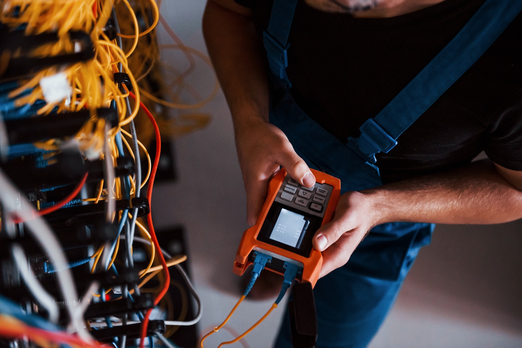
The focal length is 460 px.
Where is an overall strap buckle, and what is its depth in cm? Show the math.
Location: (276, 56)
Endpoints: (266, 31), (288, 87)
Apparent span = sqrt((288 - 266)**2 + (87 - 31)**2) = 60 px
True span ~ 11.9 cm
Depth = focal length * true span / apparent span = 460 * 11.9 / 60 = 91.2 cm
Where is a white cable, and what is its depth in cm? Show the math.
Location: (188, 284)
Endpoints: (143, 238), (195, 322)
Apparent span = sqrt((195 - 143)**2 + (322 - 238)**2) = 99 px
True span ~ 15.6 cm
Depth = focal length * true span / apparent span = 460 * 15.6 / 99 = 72.5 cm
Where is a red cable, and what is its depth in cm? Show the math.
Location: (59, 203)
Endpoints: (14, 223), (88, 174)
Apparent span = sqrt((88 - 14)**2 + (223 - 174)**2) = 89 px
True span ~ 10.1 cm
Depth = focal length * true span / apparent span = 460 * 10.1 / 89 = 52.2 cm
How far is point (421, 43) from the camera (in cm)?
74.7
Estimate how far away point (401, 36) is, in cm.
76.4
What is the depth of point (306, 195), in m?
0.794
